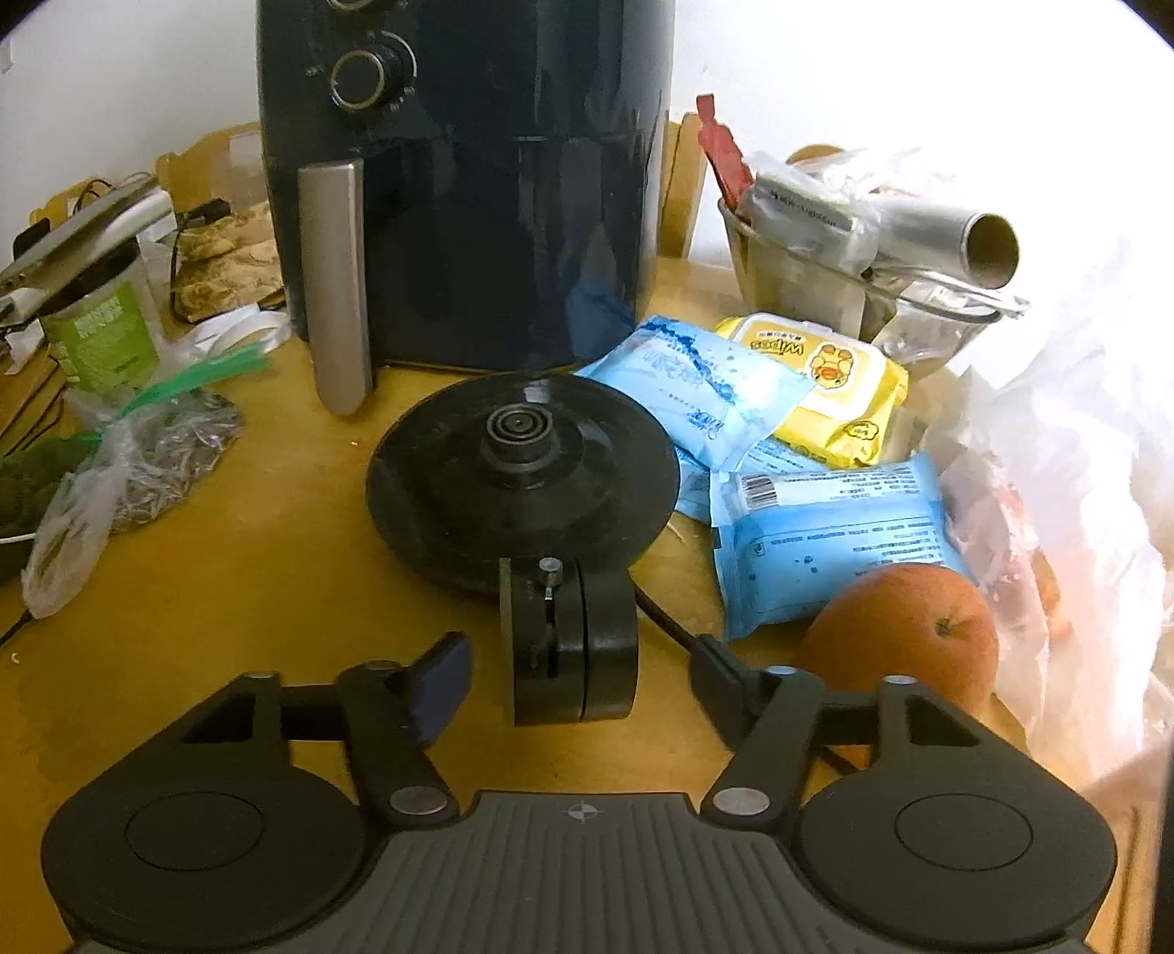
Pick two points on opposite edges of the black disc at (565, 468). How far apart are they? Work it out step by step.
Real size ≈ 13.8 cm
Edges: (369, 509), (672, 447)
Apparent size = √((672 - 369)² + (509 - 447)²) = 309 px
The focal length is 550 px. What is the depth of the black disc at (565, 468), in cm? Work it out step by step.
Depth = focal length · real size / apparent size = 550 · 13.8 / 309 = 24.6 cm
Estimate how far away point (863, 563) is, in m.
0.20
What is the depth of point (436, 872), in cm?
4.5
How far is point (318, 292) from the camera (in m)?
0.23
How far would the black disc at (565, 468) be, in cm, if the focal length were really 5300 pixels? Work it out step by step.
Depth = focal length · real size / apparent size = 5300 · 13.8 / 309 = 236.7 cm
